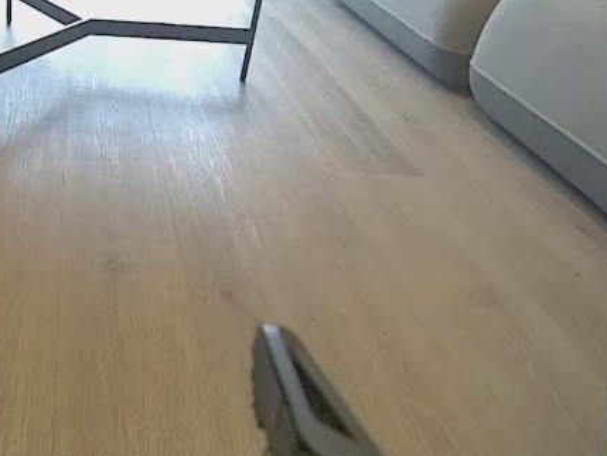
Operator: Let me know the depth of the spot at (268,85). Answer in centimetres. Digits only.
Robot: 178.9
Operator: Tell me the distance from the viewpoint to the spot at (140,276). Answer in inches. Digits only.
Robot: 38.5
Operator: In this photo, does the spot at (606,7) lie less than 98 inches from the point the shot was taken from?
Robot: Yes
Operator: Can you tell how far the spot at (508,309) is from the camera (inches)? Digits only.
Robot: 44.2
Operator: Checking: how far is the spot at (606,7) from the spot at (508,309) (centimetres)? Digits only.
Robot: 71.9
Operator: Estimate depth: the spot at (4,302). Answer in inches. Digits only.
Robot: 33.7
